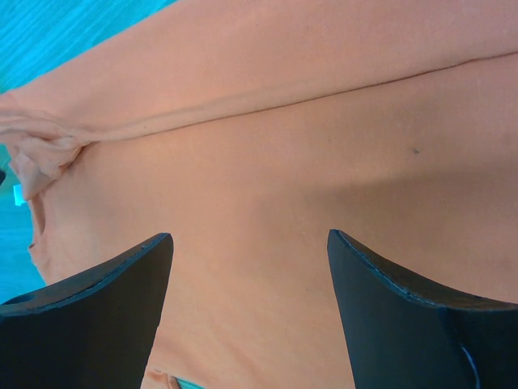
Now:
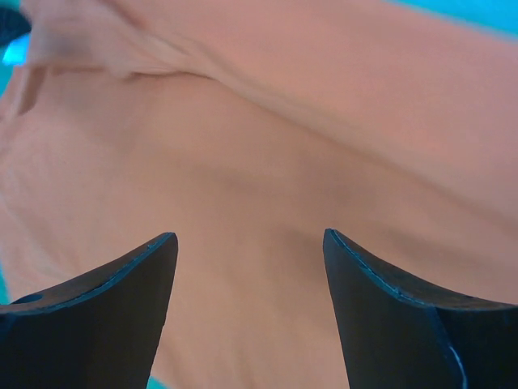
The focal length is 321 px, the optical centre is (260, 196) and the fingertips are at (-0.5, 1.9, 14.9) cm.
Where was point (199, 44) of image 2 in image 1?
[78, 126]
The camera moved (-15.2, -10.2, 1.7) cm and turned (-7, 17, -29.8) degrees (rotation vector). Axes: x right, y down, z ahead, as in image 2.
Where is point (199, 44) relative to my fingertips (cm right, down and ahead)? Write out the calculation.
In image 1: (78, 126)
Lens distortion: small
With the camera's turn undone = (78, 126) rotated by (7, -17, 29.8) degrees = (6, -74)
Disparity in x = 6 - 199 = -193 px
Pixels from centre = 6 - 260 = -254 px
Depth = (focal length * move right - pixels from centre * move ahead) / disparity = (321 * (-15.2) - (-254) * 1.7) / (-193) = (-4879.2 - (-431.8)) / (-193) = -4447.4 / (-193) = 23.0 cm
Right of the camera = (x - centre x) * depth / focal length = (199 - 260) * 23.0 / 321 = -4.4 cm
Down from the camera = (y - centre y) * depth / focal length = (44 - 196) * 23.0 / 321 = -10.9 cm
From the fingertips = (right, down, depth) - fingertips = (-4.4, -10.9, 23.0) - (-0.5, 1.9, 14.9) = (-3.9, -12.8, 8.1) cm
Is that point where the fingertips would close? no
